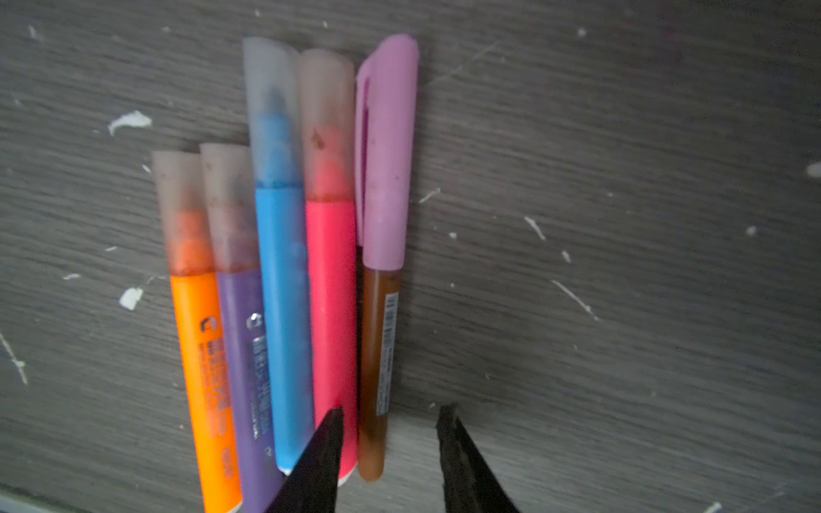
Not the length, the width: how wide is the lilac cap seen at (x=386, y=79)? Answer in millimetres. ~16 mm
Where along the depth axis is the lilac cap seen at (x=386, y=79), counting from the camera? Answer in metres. ~0.076 m
